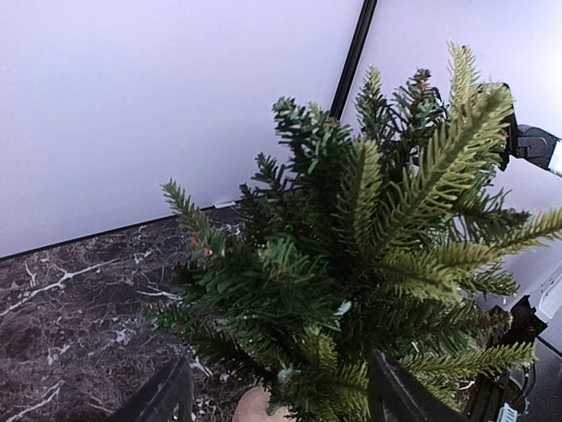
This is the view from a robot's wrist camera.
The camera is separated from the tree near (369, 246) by 14.3 centimeters.
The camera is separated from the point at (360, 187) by 11.5 centimeters.
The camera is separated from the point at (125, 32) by 40.6 centimeters.
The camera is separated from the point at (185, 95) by 56.2 centimeters.
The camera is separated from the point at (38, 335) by 32.1 centimeters.
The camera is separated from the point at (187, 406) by 7.8 centimeters.
